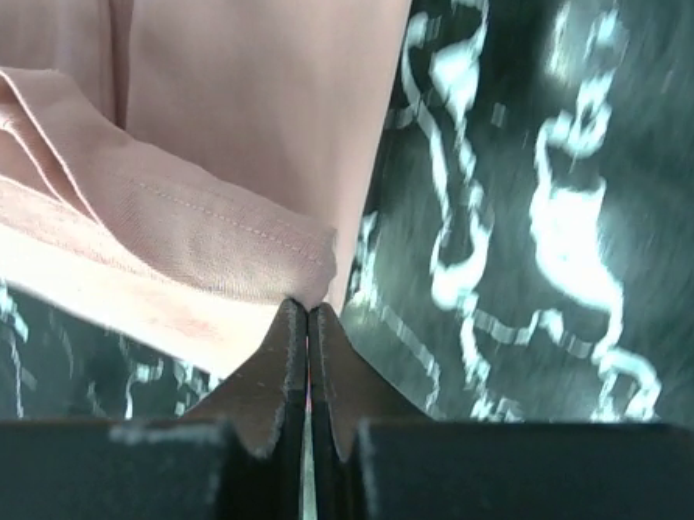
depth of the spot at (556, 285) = 222 millimeters
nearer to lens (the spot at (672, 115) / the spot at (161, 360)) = The spot at (672, 115)
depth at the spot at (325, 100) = 203 millimeters
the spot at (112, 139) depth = 175 millimeters
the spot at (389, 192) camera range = 221 millimeters
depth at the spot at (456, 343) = 243 millimeters
